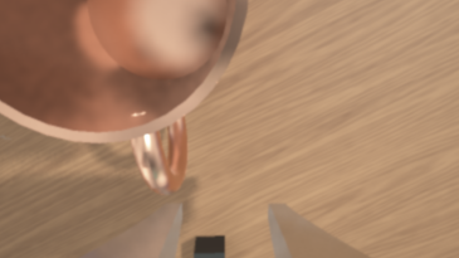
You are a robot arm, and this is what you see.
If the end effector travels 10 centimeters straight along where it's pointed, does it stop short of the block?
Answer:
No.
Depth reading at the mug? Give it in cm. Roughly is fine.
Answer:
15
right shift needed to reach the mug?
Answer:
No.
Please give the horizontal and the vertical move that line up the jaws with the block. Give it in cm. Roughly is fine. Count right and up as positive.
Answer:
[-1, -6]
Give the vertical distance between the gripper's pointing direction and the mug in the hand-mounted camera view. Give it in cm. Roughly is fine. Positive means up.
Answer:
+8
